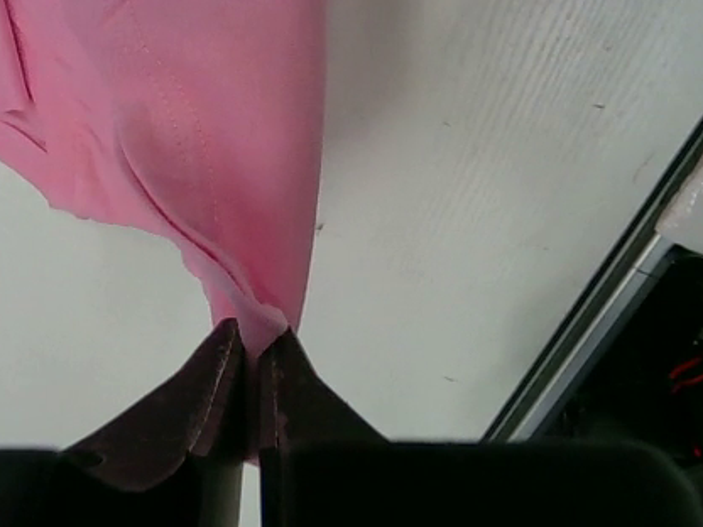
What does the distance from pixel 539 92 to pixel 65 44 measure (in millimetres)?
218

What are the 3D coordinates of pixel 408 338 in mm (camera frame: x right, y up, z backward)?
(30, -41, -368)

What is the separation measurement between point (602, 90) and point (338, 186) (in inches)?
4.94

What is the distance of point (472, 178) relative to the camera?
32.3 cm

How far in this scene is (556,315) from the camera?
353mm

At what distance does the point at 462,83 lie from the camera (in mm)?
303

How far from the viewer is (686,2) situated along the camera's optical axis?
0.919 feet

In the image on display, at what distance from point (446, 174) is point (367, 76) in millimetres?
60

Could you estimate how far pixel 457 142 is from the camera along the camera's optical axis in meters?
0.32

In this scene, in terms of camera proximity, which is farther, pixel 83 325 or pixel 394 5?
pixel 83 325

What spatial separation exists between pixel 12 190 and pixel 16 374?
0.13 meters

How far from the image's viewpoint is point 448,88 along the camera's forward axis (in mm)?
304

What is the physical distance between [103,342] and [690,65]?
337 mm

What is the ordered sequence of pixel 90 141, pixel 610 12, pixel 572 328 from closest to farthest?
pixel 610 12 → pixel 90 141 → pixel 572 328

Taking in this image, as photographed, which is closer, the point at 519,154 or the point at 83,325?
the point at 519,154

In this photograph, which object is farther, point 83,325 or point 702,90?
point 83,325

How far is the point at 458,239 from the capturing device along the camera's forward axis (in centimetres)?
33.7

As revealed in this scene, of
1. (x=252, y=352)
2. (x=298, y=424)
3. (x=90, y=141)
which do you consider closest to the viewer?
(x=298, y=424)

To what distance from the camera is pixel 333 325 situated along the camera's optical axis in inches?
14.53

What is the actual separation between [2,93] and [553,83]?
0.26 m

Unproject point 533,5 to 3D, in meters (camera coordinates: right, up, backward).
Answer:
(0.076, 0.108, -0.285)

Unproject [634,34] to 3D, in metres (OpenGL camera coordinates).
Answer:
(0.118, 0.096, -0.287)

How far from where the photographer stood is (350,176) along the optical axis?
0.33 m
